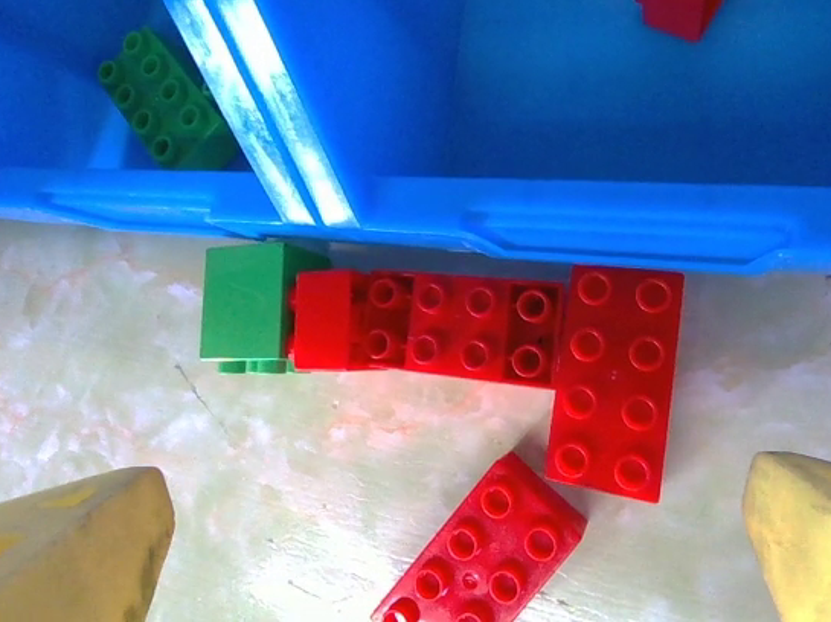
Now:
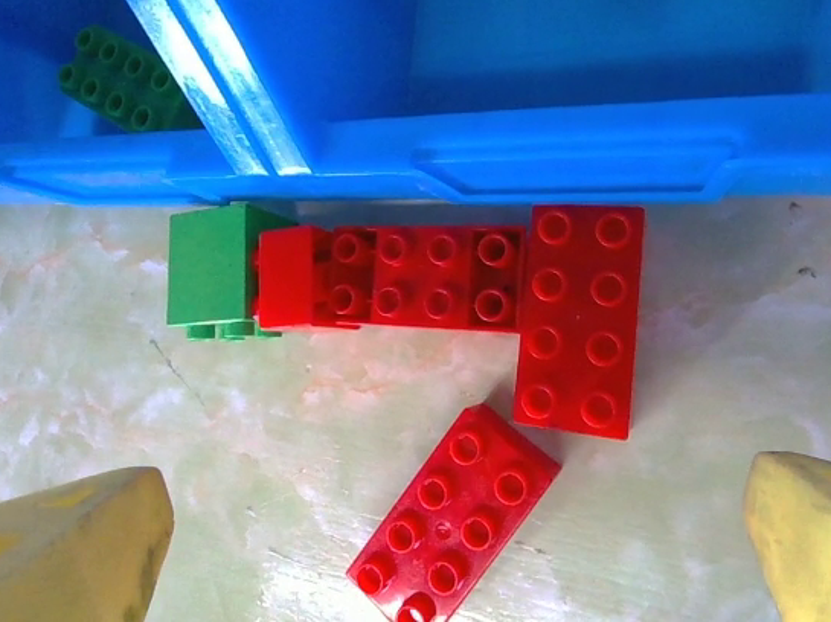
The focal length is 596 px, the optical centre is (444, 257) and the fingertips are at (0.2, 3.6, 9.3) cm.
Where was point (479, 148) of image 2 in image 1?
[531, 216]
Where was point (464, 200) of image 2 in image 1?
[506, 256]
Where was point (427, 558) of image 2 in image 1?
[453, 607]
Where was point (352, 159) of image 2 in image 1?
[402, 215]
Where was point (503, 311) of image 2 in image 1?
[540, 368]
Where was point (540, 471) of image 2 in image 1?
[569, 527]
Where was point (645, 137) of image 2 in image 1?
[699, 219]
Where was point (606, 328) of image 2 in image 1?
[642, 392]
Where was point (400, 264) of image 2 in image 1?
[437, 313]
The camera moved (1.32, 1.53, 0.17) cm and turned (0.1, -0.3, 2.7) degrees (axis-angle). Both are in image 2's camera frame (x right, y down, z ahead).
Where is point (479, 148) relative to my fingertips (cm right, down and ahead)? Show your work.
Match in image 1: (531, 216)
Lens distortion: small
Corrected for the turn = (531, 216) rotated by (-0.1, 0.3, -2.7) degrees = (532, 213)
Disparity in y = 213 − 148 = 65 px
Pixels from centre = 213 − 257 = -44 px
Depth = (focal length × move down − pixels from centre × move ahead) / disparity = (596 × 1.53 − (-44) × 0.17) / 65 = (911.88 − (-7.48)) / 65 = 919.36 / 65 = 14.1 cm
Right of the camera = (x − centre x) × depth / focal length = (479 − 444) × 14.1 / 596 = 0.8 cm
Down from the camera = (y − centre y) × depth / focal length = (148 − 257) × 14.1 / 596 = -2.6 cm
Offset = (right, down, depth) − fingertips = (0.8, -2.6, 14.1) − (0.2, 3.6, 9.3) = (0.6, -6.2, 4.8) cm
Is that point where the fingertips would close? no
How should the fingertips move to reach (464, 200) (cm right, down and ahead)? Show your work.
Match in image 1: (506, 256)
Lens distortion: small
Corrected for the turn = (506, 256) rotated by (-0.1, 0.3, -2.7) degrees = (509, 254)
Disparity in y = 254 − 200 = 54 px
Pixels from centre = 254 − 257 = -3 px
Depth = (focal length × move down − pixels from centre × move ahead) / disparity = (596 × 1.53 − (-3) × 0.17) / 54 = (911.88 − (-0.51)) / 54 = 912.39 / 54 = 16.9 cm
Right of the camera = (x − centre x) × depth / focal length = (464 − 444) × 16.9 / 596 = 0.6 cm
Down from the camera = (y − centre y) × depth / focal length = (200 − 257) × 16.9 / 596 = -1.6 cm
Offset = (right, down, depth) − fingertips = (0.6, -1.6, 16.9) − (0.2, 3.6, 9.3) = (0.4, -5.2, 7.6) cm
Is that point where the fingertips would close? no
